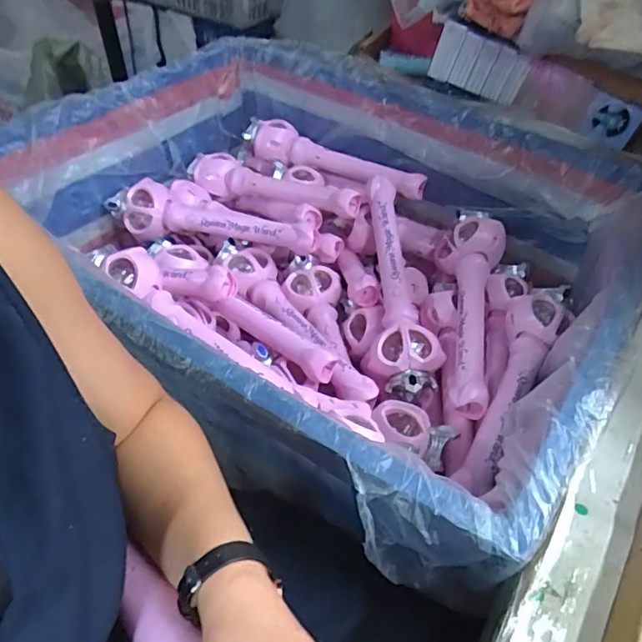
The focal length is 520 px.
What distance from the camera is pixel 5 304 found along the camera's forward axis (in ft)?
0.699

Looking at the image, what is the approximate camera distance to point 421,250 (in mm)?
878

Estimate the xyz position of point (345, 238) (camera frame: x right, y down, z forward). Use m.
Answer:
(0.042, -0.139, 0.883)

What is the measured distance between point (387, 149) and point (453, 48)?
177 mm

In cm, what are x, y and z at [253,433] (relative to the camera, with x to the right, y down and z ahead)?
(-6.3, 10.7, 49.2)

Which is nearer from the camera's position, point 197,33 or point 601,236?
point 601,236

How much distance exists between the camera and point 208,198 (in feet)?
3.022

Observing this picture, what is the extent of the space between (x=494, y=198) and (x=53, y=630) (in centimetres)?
79.2

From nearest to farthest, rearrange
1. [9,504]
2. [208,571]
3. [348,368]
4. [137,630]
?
[9,504]
[208,571]
[137,630]
[348,368]

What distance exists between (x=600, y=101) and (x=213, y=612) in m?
0.830

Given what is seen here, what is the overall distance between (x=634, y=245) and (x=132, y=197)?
730 millimetres

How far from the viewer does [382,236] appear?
80.2 centimetres

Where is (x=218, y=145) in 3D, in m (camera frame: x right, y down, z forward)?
(-0.202, -0.346, 1.027)

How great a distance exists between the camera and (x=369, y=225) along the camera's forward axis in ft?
2.785

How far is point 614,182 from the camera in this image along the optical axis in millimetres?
739

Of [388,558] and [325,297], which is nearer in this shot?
[388,558]

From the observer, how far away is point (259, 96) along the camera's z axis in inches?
38.20

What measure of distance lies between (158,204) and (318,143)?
306 mm

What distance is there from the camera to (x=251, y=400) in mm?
444

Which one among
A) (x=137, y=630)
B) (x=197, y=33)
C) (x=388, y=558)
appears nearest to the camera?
(x=137, y=630)

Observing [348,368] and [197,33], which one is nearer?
[348,368]

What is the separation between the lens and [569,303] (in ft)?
2.405

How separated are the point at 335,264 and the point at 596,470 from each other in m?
0.512
